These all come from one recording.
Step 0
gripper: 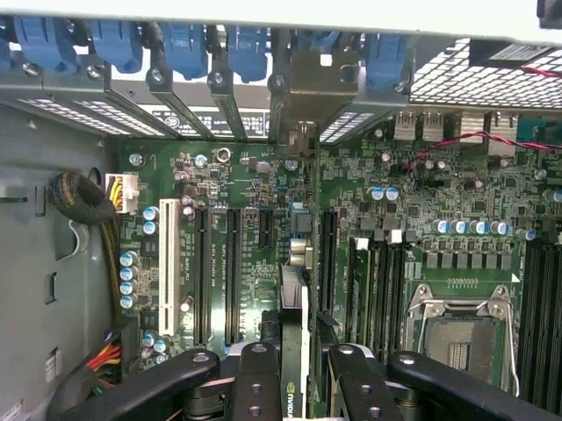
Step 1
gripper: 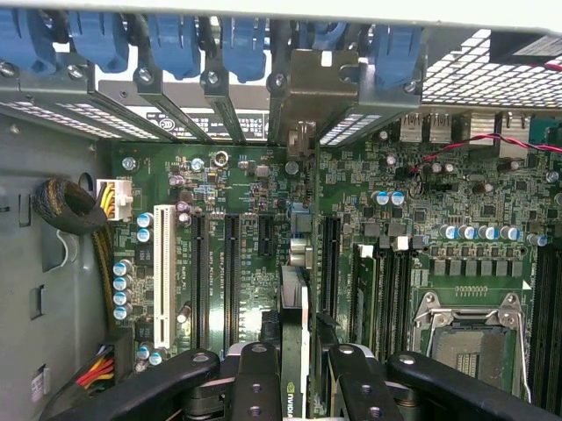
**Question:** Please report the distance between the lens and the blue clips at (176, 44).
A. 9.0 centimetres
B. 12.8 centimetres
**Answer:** A.

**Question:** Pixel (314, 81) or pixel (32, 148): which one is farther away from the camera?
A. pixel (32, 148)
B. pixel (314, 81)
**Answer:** A.

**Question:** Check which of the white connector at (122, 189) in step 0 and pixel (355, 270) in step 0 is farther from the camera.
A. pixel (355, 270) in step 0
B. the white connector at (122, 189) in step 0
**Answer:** A.

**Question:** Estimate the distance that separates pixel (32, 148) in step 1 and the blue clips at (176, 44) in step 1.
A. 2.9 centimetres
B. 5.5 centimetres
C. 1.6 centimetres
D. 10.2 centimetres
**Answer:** D.

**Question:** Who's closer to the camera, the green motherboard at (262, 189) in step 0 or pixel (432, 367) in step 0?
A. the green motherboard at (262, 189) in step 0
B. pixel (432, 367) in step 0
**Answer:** B.

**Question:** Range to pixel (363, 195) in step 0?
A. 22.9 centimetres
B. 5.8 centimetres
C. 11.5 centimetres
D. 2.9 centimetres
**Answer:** A.

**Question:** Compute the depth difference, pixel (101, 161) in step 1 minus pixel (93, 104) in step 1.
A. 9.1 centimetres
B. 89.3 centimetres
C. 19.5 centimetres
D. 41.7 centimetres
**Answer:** A.

